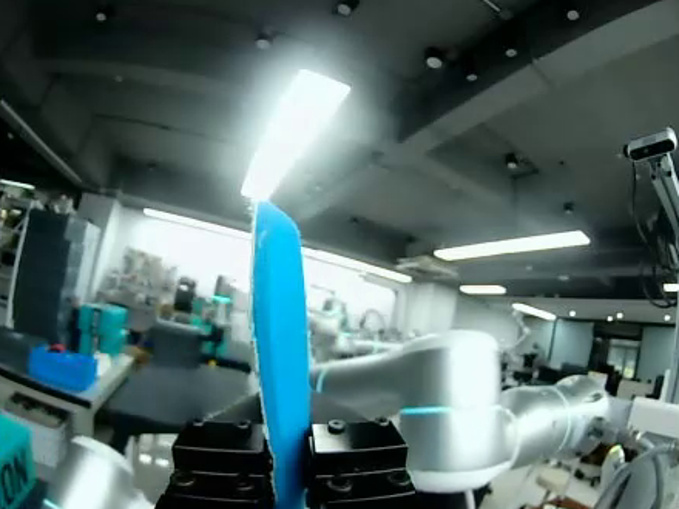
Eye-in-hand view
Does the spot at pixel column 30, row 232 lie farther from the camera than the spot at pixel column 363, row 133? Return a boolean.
False
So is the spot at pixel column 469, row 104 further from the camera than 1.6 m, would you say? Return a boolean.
True
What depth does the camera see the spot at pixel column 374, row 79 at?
Depth: 2.66 m.
